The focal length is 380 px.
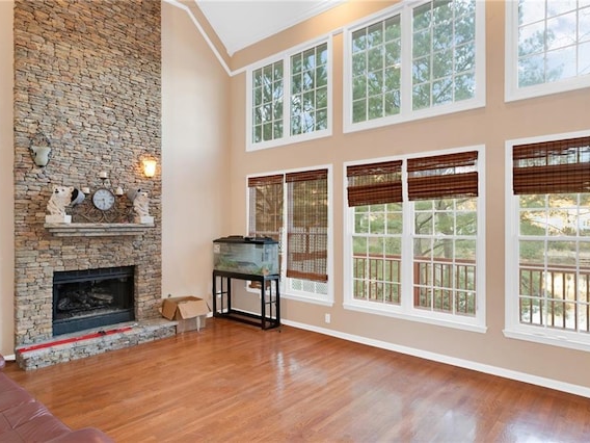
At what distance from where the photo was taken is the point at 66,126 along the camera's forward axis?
15.6 feet

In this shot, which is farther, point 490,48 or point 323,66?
point 323,66

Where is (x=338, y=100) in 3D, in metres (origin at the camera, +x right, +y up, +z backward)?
(0.59, 1.66, -5.19)

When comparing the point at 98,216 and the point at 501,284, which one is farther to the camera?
the point at 98,216

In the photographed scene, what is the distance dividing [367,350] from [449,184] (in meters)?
2.17

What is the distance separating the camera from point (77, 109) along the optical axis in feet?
16.0

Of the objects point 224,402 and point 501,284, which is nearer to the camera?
point 224,402

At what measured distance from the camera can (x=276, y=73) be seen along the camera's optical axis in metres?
6.09

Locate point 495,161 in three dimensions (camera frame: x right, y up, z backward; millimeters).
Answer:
(2050, 609, -3875)

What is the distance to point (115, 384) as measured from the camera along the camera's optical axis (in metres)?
3.64

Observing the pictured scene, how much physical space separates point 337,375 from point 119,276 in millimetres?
3356

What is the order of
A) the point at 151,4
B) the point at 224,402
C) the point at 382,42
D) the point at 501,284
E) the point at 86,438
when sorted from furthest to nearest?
the point at 151,4 → the point at 382,42 → the point at 501,284 → the point at 224,402 → the point at 86,438

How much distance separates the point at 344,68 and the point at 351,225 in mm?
2115

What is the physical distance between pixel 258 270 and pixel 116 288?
2018 millimetres

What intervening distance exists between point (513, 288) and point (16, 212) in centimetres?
547

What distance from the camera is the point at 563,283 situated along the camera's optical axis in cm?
361

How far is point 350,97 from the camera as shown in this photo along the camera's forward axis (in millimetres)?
5084

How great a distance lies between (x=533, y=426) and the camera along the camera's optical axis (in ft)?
9.47

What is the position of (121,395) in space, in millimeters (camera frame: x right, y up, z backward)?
(-1555, -1556, -3388)

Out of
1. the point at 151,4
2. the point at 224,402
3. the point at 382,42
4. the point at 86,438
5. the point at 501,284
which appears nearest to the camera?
the point at 86,438

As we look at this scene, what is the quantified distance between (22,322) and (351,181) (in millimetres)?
4300

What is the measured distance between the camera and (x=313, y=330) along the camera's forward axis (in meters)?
5.41

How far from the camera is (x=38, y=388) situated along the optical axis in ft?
11.6
